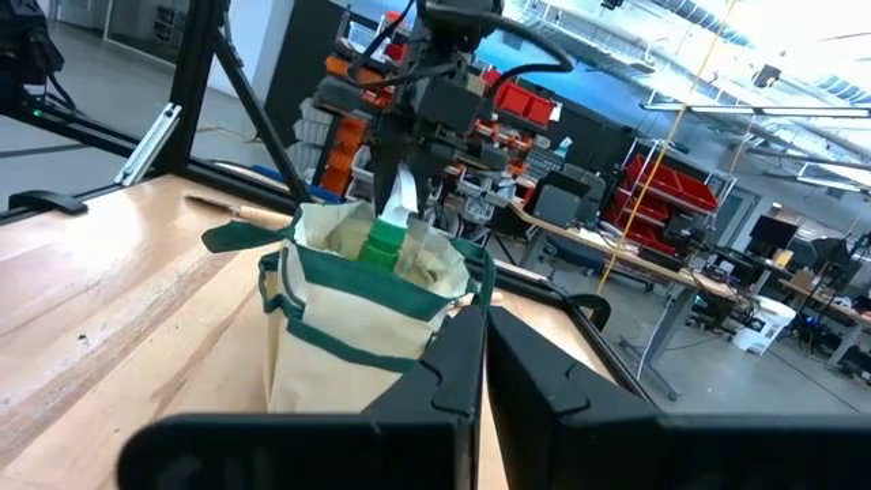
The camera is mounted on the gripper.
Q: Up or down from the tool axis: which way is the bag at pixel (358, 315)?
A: down
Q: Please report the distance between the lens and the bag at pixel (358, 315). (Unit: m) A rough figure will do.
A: 0.26 meters
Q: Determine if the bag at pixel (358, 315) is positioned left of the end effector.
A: yes
